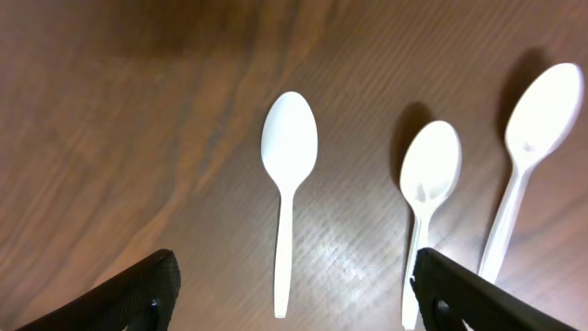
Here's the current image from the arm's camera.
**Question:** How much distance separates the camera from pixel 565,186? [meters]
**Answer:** 0.216 m.

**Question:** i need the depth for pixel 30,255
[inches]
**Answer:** 8.8 in.

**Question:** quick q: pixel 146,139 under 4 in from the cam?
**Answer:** No.

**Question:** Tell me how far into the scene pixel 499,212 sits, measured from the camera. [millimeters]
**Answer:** 220 mm.

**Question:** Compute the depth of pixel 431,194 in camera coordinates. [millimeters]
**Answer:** 212 mm.

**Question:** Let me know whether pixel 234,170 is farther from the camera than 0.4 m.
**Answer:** No.

